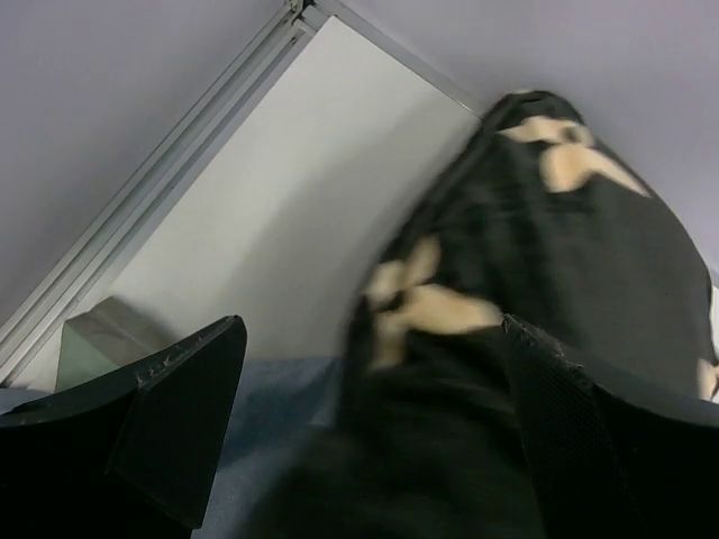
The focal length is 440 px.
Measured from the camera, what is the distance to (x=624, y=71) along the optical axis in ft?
1.52

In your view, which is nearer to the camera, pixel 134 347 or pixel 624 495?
pixel 624 495

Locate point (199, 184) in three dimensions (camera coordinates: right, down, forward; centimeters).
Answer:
(-19.1, -9.9, 50.4)

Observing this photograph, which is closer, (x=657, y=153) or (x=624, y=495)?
(x=624, y=495)

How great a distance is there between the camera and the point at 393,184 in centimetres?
54.9

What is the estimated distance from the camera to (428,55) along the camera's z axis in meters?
0.59

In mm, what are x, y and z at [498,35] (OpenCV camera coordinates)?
(156, -275, 510)

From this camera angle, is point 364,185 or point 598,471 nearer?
point 598,471

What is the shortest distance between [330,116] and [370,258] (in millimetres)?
189

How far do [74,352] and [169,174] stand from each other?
21.7 cm

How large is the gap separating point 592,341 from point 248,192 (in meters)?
0.39

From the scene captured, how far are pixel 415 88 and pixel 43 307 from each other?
20.14 inches

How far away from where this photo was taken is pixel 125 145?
1.551ft

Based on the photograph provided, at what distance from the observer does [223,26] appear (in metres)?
0.50

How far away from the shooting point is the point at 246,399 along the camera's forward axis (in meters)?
0.43

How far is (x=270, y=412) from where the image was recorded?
43.3 centimetres

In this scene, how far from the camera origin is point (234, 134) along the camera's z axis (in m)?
0.53

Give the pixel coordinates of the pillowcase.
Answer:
(539,258)
